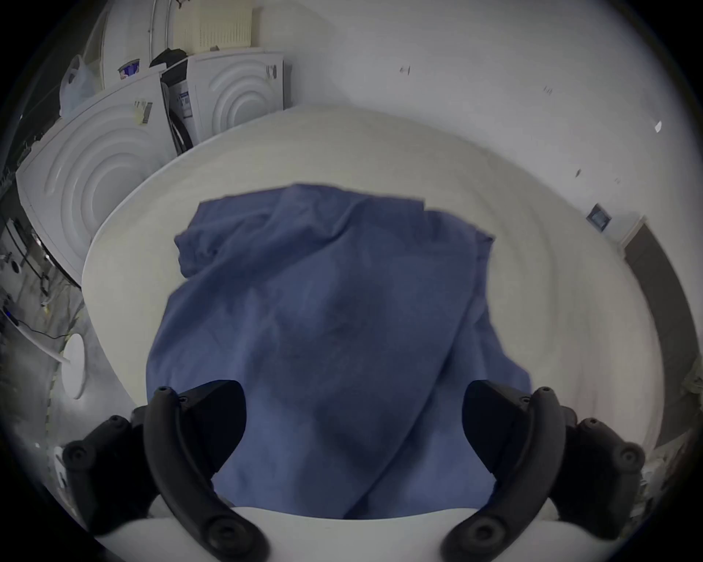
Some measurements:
From where this photo was taken, how far away is point (192, 322)? In millimetres, please.
Answer: 156 mm.
From where this photo was taken, how far away is point (173, 215)? In millimetres, please.
Answer: 245 mm.
From where this photo was taken, how far away is point (513, 160)? In millimetres, please.
Answer: 694 mm.
From where this photo was taken, how far away is point (333, 427)? In millimetres, please.
Answer: 124 mm.
From where this photo was taken, how far away is point (333, 317)? In millimetres, please.
Answer: 173 mm.
From where this photo was taken, how far away is point (382, 147)? In millimetres, please.
Answer: 421 mm.
